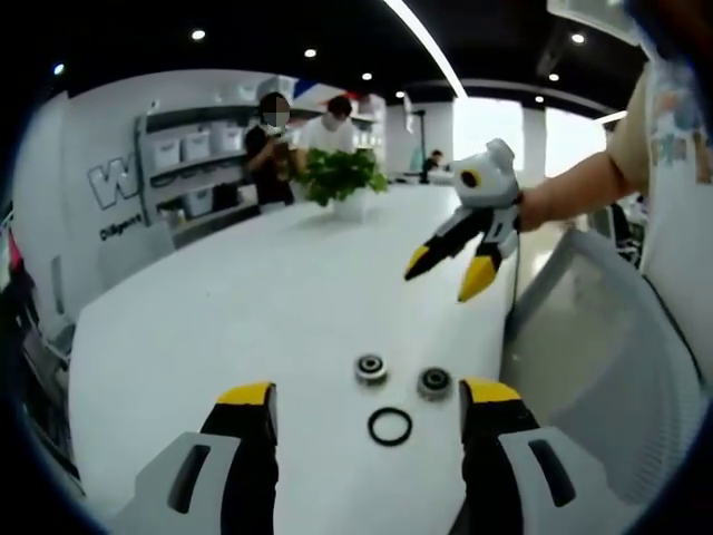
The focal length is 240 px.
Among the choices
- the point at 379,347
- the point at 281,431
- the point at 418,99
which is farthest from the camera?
the point at 418,99

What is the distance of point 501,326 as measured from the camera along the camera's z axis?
0.333 metres

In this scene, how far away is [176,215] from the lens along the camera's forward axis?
152.1 cm

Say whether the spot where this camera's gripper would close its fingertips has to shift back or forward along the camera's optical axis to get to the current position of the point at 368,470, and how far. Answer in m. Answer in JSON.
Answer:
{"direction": "forward", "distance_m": 0.052}

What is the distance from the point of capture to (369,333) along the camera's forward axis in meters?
0.349

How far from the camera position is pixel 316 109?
243.7 cm

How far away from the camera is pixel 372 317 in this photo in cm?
38.3

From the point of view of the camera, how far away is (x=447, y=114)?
4122 mm

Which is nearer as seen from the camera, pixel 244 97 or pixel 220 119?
pixel 244 97

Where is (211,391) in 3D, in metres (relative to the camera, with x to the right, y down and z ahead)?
(-0.209, 0.161, 0.244)

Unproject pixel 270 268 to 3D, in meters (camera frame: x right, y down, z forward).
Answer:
(-0.243, -0.015, 0.577)

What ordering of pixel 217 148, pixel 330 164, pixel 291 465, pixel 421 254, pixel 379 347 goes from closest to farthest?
pixel 291 465
pixel 421 254
pixel 379 347
pixel 330 164
pixel 217 148

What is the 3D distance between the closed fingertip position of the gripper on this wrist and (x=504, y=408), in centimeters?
6.8

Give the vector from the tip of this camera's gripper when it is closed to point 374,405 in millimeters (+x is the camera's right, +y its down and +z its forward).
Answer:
(8, 90, 123)

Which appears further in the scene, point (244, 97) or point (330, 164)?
point (244, 97)

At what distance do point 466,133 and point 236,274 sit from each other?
208.86 inches

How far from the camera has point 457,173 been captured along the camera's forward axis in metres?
0.247

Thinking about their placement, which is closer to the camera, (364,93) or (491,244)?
(491,244)

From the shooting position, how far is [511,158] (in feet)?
0.686

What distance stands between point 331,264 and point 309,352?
0.285 meters

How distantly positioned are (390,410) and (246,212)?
2.702 m

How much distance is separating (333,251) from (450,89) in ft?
17.906

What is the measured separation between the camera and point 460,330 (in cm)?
33.7

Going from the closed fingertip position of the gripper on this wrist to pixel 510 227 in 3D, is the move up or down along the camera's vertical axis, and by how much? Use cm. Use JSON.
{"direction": "up", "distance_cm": 10.7}

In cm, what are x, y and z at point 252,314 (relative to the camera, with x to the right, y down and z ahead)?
(-20.9, 7.7, 40.3)

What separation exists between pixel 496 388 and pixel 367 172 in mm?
844

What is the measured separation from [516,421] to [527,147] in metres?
5.532
